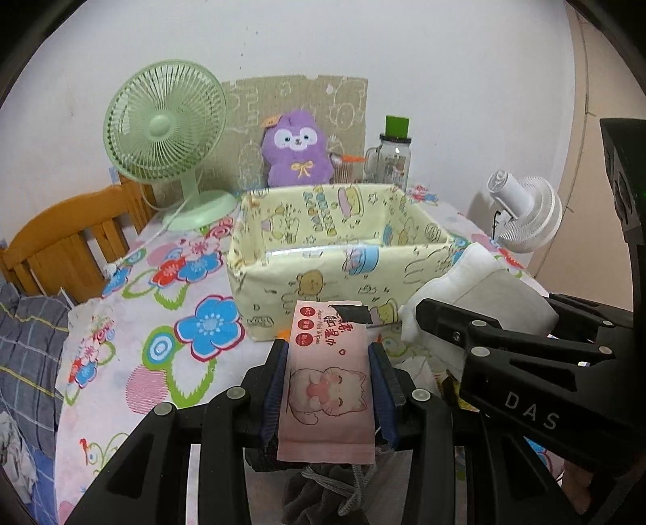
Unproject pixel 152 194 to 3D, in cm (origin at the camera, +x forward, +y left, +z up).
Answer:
(49.2, 44.3, 22.6)

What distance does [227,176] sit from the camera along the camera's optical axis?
54.2cm

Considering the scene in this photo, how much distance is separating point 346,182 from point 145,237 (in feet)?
1.532

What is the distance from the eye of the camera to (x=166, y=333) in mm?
236

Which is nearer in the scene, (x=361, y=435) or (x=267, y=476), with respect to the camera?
(x=361, y=435)

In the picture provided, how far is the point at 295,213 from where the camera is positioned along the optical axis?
302mm

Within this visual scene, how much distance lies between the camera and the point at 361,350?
0.382ft

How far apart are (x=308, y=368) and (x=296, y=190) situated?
0.235 metres

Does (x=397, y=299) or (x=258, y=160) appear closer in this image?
(x=397, y=299)

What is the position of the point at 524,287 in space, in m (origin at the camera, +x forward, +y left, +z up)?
(0.109, -0.114, -0.003)

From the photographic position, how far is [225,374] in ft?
0.678

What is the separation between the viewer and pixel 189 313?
0.859ft

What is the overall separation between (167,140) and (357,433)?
0.418 metres

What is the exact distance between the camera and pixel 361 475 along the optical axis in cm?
10.8

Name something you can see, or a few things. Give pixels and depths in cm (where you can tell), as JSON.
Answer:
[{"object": "yellow fabric storage box", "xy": [315, 279], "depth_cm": 18.3}, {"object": "flowered tablecloth", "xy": [162, 323], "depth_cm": 24.6}, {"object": "white fan", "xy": [525, 214], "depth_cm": 57.5}, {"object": "wooden chair", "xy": [69, 238]}, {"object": "green fan", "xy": [166, 129], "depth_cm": 25.9}, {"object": "glass jar", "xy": [390, 162]}]

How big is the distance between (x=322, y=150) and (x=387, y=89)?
264 millimetres

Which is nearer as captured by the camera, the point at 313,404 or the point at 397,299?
the point at 313,404

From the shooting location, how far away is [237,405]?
0.069m
